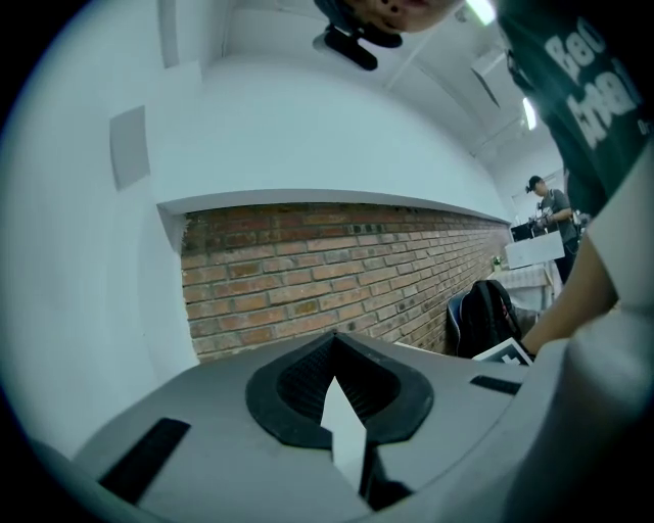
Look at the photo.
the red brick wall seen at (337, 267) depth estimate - 65.0cm
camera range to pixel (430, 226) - 96.1cm
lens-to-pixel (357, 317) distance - 62.2cm
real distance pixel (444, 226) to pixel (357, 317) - 102.1cm
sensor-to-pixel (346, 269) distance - 66.2cm
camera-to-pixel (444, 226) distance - 103.3cm
